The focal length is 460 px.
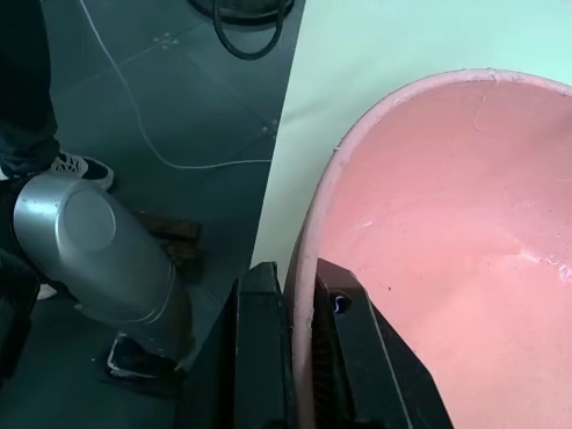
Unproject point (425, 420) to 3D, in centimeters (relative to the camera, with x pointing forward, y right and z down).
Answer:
(6.0, 1.9, 2.8)

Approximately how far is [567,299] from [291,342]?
119 millimetres

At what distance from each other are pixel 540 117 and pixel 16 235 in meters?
0.365

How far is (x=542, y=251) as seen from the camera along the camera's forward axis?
15.4cm

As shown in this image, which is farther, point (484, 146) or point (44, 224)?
point (44, 224)

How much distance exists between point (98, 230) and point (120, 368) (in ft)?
1.599

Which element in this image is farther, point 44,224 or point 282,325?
point 44,224

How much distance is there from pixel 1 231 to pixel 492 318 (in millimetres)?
356

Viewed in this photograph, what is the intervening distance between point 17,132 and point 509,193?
2.989ft

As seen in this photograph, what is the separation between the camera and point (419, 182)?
0.134 metres

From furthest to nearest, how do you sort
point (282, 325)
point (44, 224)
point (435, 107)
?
point (44, 224)
point (435, 107)
point (282, 325)

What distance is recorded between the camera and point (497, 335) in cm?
14.7

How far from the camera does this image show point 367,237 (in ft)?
0.443

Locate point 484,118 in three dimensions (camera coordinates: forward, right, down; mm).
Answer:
(126, 53, -26)

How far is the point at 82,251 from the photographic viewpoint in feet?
1.204

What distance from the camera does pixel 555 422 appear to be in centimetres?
14.2

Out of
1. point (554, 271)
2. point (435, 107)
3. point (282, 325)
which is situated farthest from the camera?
point (554, 271)

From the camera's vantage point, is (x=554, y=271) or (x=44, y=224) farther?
(x=44, y=224)

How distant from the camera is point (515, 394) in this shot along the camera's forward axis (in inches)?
5.64

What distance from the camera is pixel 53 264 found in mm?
360

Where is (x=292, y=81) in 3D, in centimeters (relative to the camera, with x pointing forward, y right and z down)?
(38.3, 0.5, -10.9)

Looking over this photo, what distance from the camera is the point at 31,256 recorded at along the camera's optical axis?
1.175ft

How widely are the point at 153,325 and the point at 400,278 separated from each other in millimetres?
410
